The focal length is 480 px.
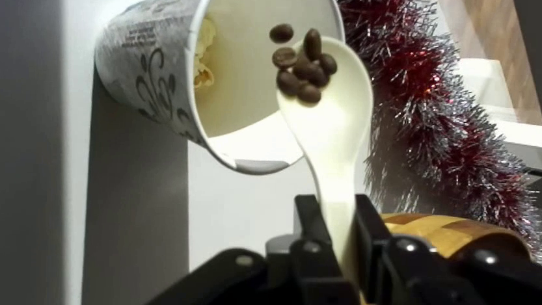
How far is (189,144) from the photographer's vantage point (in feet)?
1.013

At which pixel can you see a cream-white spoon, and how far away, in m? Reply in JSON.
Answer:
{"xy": [339, 128], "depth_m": 0.171}

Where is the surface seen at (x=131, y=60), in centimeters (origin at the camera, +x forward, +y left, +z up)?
(21.5, 6.3, 4.2)

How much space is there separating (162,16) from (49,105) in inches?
3.64

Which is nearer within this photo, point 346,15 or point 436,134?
point 346,15

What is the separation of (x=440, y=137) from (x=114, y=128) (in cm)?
28.9

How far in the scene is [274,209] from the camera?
1.213 ft

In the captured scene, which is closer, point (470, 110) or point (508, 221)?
point (470, 110)

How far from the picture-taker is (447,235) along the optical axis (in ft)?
0.942

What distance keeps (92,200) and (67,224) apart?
0.019 metres

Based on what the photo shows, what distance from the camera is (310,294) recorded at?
0.099 meters

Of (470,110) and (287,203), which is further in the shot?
(470,110)

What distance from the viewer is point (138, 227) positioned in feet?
0.963

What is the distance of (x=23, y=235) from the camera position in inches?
9.72

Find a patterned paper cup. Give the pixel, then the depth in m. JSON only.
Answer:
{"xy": [147, 56], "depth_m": 0.199}

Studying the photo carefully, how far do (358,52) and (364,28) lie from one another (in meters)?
0.018

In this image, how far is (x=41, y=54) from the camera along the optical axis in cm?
24.0

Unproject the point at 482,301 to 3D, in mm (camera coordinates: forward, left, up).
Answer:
(97, -43, -30)

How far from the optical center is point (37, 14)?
0.773 feet
